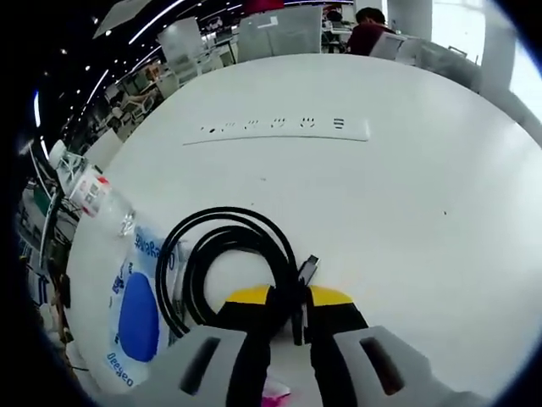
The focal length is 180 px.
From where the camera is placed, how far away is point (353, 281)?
0.126 metres

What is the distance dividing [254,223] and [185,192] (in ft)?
0.403

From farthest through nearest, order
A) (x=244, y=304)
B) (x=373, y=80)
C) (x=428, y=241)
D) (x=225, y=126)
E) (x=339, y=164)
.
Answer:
(x=373, y=80)
(x=225, y=126)
(x=339, y=164)
(x=428, y=241)
(x=244, y=304)

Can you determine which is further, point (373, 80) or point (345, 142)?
point (373, 80)

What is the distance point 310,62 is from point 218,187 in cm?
54.5

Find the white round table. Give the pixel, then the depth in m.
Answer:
(406, 211), 0.147 m

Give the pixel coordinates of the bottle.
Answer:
(98,195)

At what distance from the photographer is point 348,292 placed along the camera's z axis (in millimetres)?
122

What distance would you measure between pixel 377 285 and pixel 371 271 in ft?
0.042

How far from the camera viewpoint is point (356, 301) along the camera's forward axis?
4.62 inches

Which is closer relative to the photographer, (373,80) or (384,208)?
(384,208)

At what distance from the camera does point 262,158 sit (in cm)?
21.1

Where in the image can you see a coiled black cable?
[221,249]

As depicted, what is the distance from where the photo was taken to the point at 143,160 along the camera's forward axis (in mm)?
290

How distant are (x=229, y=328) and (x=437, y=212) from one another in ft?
0.670

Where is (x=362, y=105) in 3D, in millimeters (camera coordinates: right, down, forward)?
(130, -176, 252)

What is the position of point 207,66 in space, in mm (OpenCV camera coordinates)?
(-1266, -2234, 1961)

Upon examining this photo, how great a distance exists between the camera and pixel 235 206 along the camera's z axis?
18.0cm

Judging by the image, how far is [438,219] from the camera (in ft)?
0.444

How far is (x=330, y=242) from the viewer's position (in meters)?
0.146

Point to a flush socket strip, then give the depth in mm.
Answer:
(279,127), 242 mm
